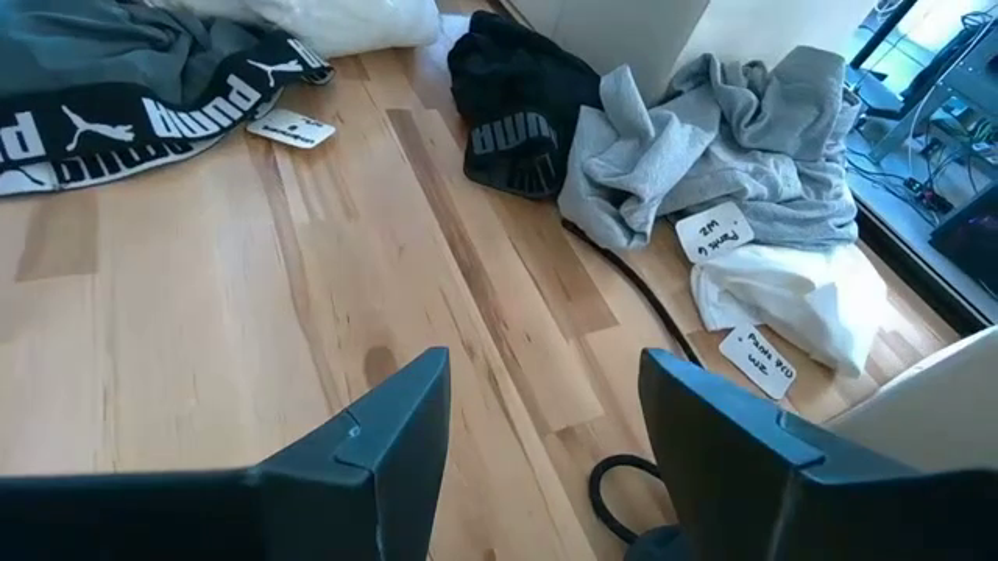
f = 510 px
### The gripper should line up with the handwritten paper tag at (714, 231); which way should it move sideways?
Right.

### The black garment at (521, 88) is fixed in place; which horizontal direction should the handwritten paper tag be shifted to reach it?
Left.

### To head to the handwritten paper tag, should the black garment at (521, 88) move down or up in the image?
Down.

### Suppose the gripper extends 20 centimetres forward. Do the fingertips end up short of the point level with the black garment at (521, 88)? Yes or no?
Yes.

### Does the gripper overshoot the handwritten paper tag with its fingertips when it advances 40 centimetres in its pointing direction? Yes or no?
Yes.

